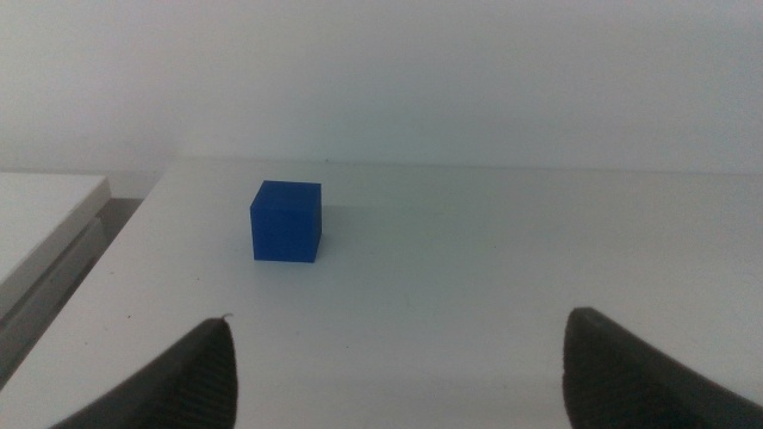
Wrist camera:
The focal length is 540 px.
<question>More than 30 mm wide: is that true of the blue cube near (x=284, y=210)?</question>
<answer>Yes</answer>
